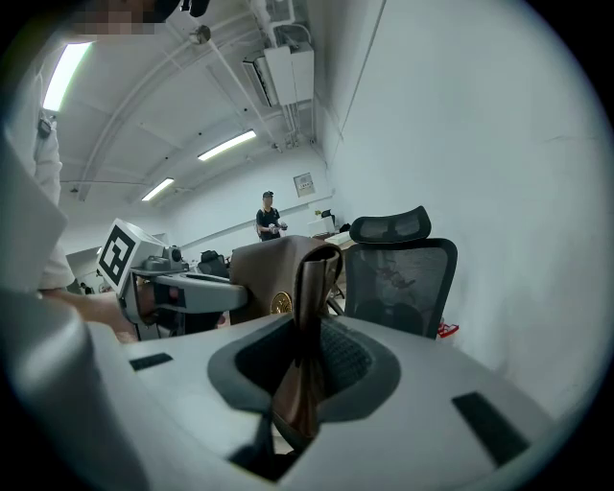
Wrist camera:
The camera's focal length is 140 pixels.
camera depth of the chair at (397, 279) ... 22.2 inches
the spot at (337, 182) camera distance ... 109.8 inches
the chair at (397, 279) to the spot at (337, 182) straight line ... 104.8 inches
